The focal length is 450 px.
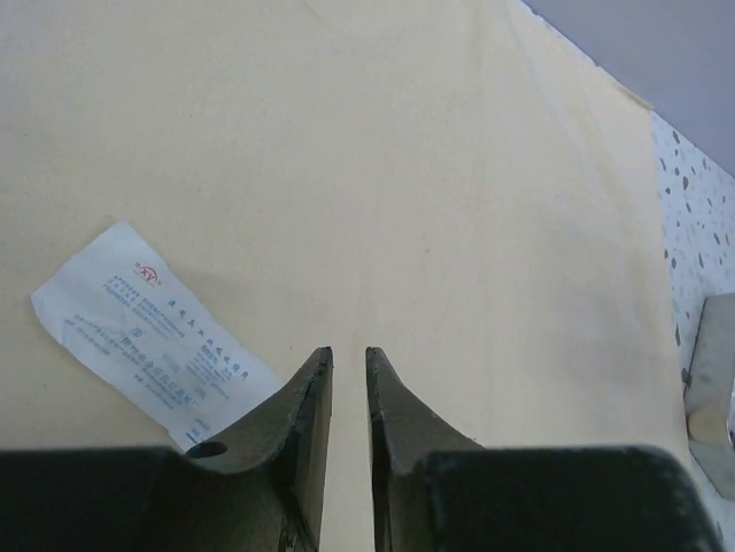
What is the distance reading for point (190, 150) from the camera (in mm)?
220

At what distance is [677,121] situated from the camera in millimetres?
611

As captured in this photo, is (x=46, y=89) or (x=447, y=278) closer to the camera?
(x=46, y=89)

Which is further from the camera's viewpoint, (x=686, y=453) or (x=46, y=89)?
(x=686, y=453)

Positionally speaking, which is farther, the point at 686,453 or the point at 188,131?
the point at 686,453

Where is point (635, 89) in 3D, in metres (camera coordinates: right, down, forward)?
(0.326, -0.238, 0.554)

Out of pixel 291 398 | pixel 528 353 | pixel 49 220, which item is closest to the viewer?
pixel 291 398

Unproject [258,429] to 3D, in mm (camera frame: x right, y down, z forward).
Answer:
(-21, 28, 83)

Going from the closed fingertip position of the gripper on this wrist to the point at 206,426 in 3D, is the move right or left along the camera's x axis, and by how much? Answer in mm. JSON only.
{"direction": "left", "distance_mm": 67}

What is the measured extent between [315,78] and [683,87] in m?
0.514

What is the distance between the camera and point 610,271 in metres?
0.443

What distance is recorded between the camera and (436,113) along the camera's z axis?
1.088 ft

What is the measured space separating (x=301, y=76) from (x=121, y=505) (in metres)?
0.275

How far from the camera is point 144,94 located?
212 mm

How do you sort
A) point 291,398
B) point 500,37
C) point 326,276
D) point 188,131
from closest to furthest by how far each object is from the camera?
point 291,398, point 188,131, point 326,276, point 500,37

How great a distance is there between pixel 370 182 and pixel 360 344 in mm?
102

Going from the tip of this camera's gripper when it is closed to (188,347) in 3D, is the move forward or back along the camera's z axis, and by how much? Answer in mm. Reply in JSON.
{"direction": "forward", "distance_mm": 45}

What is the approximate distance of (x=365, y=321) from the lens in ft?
0.864

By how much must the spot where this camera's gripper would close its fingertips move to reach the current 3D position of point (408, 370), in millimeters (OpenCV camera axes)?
(29, 31, 127)

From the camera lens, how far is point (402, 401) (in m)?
0.096

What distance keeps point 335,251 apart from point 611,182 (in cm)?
36.4

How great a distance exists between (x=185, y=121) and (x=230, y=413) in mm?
144

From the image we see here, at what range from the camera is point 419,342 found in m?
0.284

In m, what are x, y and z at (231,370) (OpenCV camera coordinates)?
(-0.067, 0.042, 0.207)

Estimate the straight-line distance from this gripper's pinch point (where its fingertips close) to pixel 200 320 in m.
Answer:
0.089

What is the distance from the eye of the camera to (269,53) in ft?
0.844

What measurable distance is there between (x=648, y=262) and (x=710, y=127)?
0.286 meters
